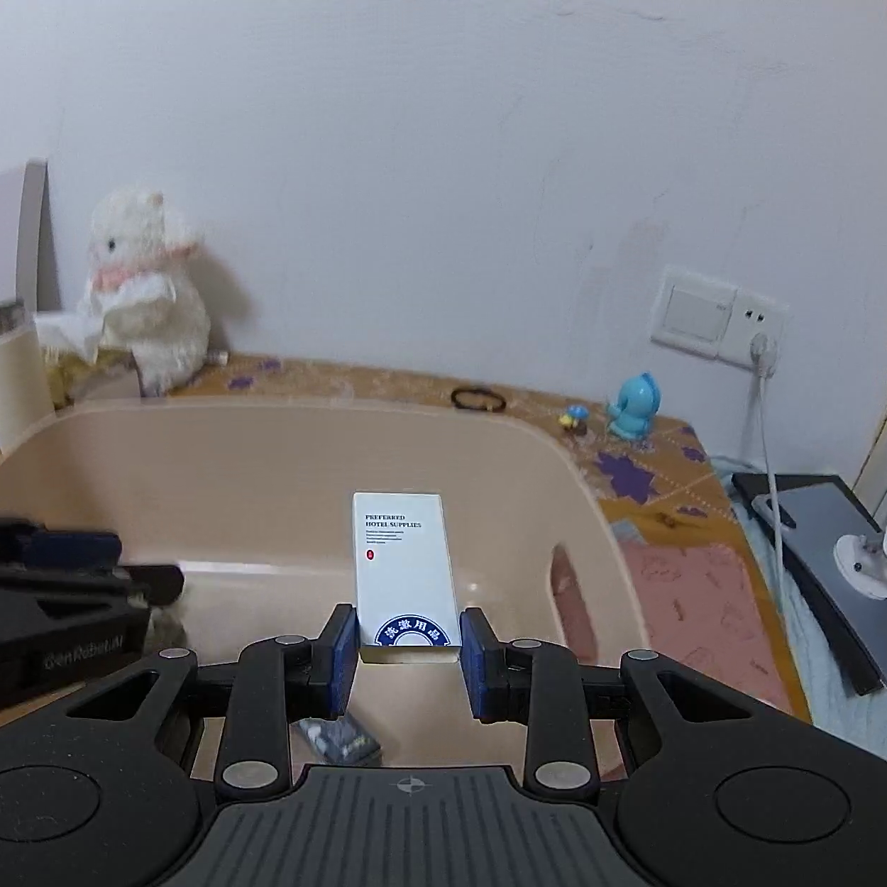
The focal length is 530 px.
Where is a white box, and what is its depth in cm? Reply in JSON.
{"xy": [406, 600], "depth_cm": 14.1}
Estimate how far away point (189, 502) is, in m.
0.31
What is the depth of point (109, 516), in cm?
30.6
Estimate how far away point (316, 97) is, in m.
0.43
